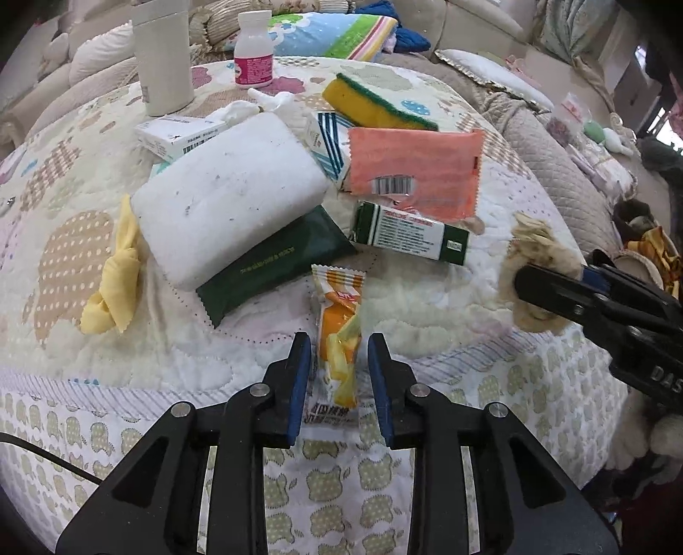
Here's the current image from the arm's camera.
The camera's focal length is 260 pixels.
The spot at (372, 185) sits 6 inches from the camera.
The spot at (300, 149) sits 5 inches from the camera.
The spot at (483, 168) sits 10 inches from the camera.
The spot at (221, 384) sits 4 inches from the camera.
The spot at (558, 352) sits 6 inches from the camera.
The spot at (303, 375) sits 4 inches from the camera.
Taking depth into account, the spot at (300, 149) and the spot at (264, 429) are 5 inches apart.
The distance from the spot at (303, 375) to the spot at (221, 384) is 2 inches.
